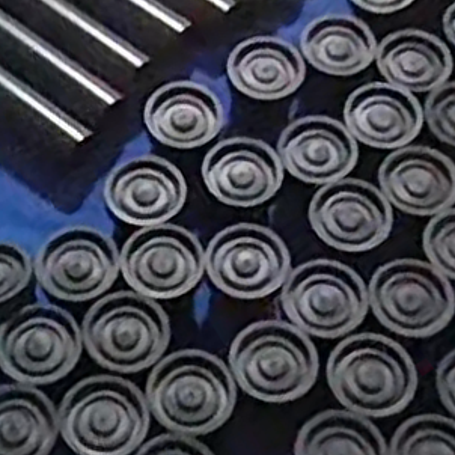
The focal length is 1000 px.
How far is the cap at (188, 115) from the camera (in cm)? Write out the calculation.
Edges: (142, 116), (224, 116)
Real size ≈ 3.8 cm
Size in pixels = 224 - 142 = 82 px
Distance from the camera = focal length × real size / size in pixels = 1000 × 3.8 / 82 = 46.3 cm
